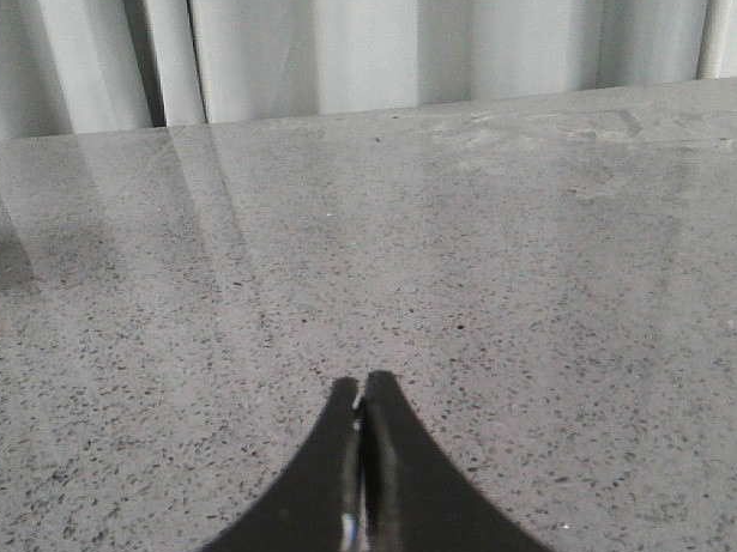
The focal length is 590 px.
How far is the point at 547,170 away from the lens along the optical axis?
0.436 metres

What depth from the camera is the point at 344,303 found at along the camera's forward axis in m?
0.297

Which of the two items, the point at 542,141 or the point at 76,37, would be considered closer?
the point at 542,141

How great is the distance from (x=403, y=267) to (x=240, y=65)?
0.389 m

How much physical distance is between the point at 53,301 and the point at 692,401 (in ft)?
1.012

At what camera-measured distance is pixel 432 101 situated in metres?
0.641

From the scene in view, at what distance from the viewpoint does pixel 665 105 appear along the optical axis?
557 mm

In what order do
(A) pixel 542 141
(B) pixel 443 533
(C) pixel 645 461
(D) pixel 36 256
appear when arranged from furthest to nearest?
(A) pixel 542 141 > (D) pixel 36 256 > (C) pixel 645 461 > (B) pixel 443 533

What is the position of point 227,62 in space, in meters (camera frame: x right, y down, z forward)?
(-0.146, -0.221, 0.606)

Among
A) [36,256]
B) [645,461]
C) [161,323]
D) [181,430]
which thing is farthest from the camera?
[36,256]

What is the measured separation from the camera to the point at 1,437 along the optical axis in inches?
9.11

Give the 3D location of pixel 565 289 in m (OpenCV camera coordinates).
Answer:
(0.097, 0.006, 0.293)

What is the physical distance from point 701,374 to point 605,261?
0.093 m

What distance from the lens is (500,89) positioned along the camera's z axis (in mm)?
637

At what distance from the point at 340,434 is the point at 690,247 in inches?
11.49

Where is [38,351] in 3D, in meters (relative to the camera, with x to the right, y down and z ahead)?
(-0.156, 0.036, 0.281)

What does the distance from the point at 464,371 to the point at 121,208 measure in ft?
1.005

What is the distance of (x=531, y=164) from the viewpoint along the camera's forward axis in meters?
0.451

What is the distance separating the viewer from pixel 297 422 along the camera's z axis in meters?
0.227

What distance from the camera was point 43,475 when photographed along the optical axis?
21.3 centimetres

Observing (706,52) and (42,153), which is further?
(706,52)

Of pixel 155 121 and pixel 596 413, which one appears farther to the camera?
pixel 155 121
